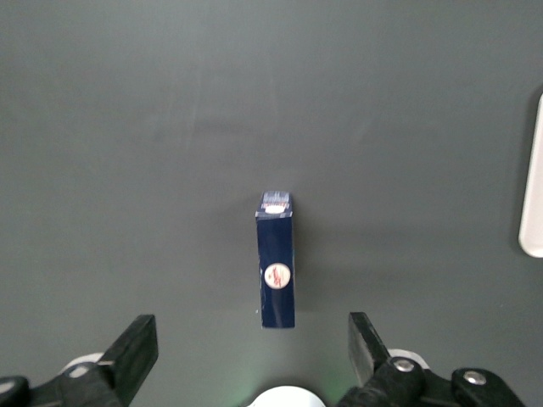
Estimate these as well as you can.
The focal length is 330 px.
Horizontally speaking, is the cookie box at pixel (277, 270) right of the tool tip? Yes
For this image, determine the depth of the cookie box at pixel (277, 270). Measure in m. 0.403 metres
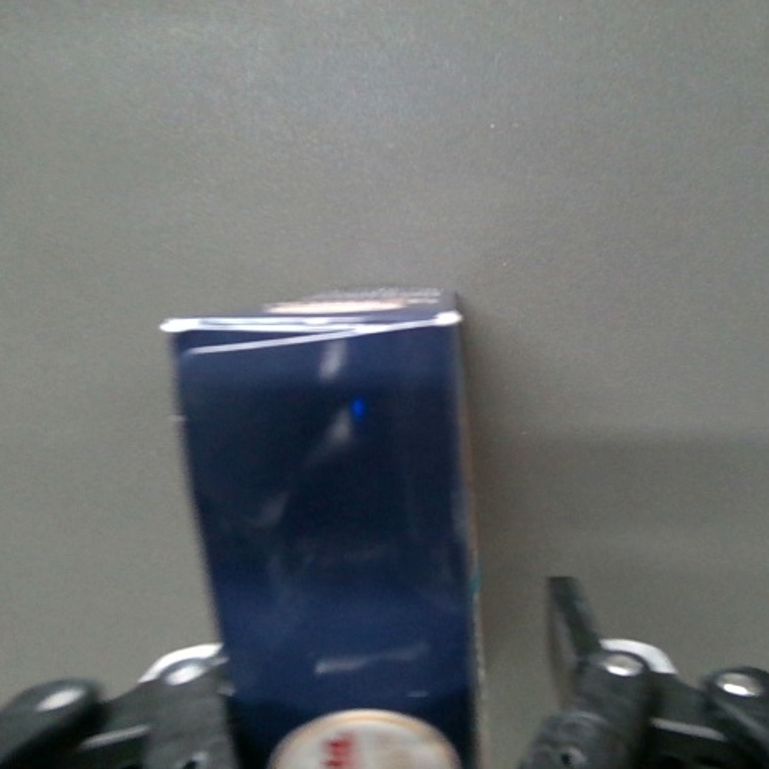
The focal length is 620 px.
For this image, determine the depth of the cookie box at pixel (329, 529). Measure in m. 0.097 metres
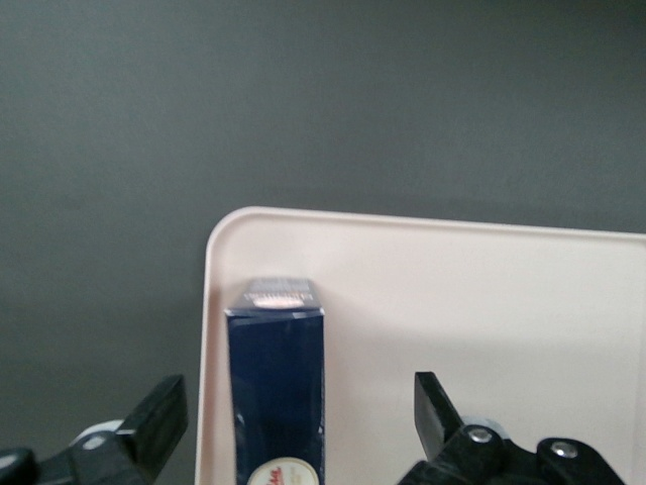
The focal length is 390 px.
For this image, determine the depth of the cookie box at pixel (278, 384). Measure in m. 0.173 metres
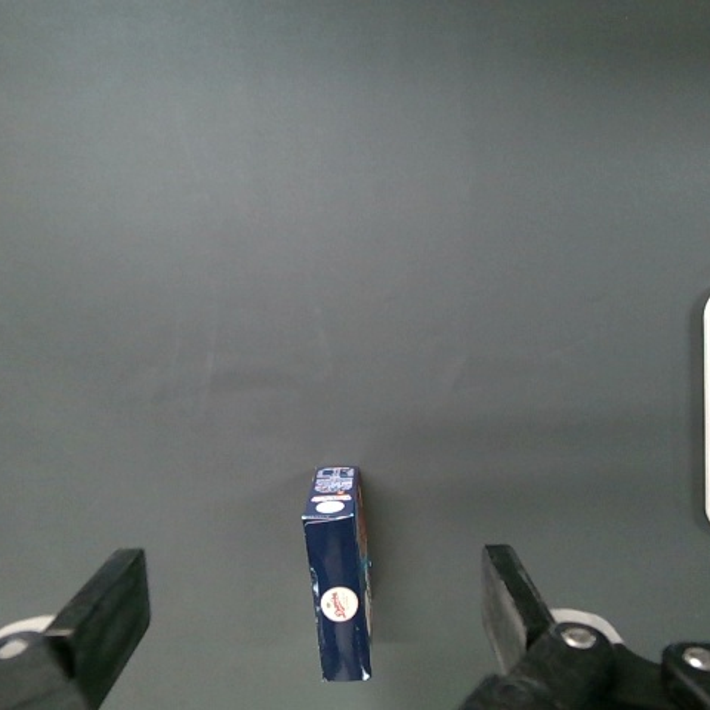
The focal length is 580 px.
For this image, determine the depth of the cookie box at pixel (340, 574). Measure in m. 0.484 metres
